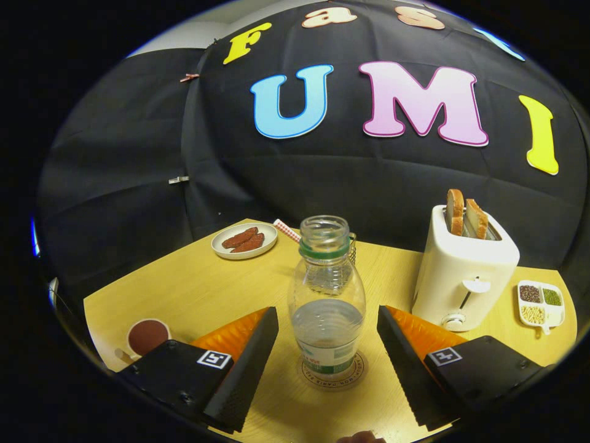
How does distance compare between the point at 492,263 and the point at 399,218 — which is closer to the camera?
the point at 492,263

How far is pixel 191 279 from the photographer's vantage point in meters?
0.432

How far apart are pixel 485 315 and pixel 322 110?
68.6 cm

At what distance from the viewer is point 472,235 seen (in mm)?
196

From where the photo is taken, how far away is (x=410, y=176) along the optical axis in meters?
0.464

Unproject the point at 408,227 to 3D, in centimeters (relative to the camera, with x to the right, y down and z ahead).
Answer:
(32.2, 1.9, 51.0)

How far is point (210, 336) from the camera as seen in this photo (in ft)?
0.303

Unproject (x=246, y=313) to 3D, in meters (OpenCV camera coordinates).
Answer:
(-0.095, 0.186, 0.321)

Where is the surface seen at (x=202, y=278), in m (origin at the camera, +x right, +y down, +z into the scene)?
(-0.229, 0.152, 0.435)

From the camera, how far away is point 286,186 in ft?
2.292

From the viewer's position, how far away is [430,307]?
0.658 feet

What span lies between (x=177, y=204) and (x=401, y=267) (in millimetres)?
1065

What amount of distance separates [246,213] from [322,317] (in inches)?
32.61

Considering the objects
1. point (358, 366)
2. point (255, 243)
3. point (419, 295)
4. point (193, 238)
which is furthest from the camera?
point (193, 238)

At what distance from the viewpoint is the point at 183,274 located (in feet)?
1.483

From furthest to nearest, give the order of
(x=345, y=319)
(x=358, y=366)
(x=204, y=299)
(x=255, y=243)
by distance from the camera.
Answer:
(x=255, y=243) > (x=204, y=299) > (x=358, y=366) > (x=345, y=319)

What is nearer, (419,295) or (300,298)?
(300,298)

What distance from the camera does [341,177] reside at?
22.66 inches

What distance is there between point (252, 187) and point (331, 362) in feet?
2.504

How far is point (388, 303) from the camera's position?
29.8cm

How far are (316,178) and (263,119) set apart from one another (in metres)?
0.332

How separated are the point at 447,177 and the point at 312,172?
40.6 cm

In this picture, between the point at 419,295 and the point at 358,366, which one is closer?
the point at 358,366
